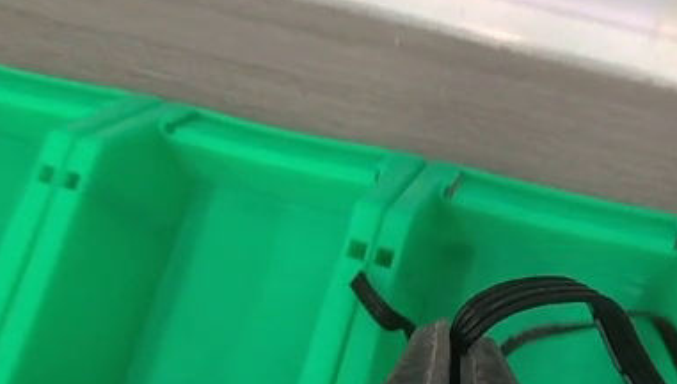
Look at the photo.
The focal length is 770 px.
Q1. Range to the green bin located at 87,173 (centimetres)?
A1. 30.5 cm.

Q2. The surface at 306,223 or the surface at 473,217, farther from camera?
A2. The surface at 306,223 is further.

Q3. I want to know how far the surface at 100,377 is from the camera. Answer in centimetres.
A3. Close to 33.5 cm.

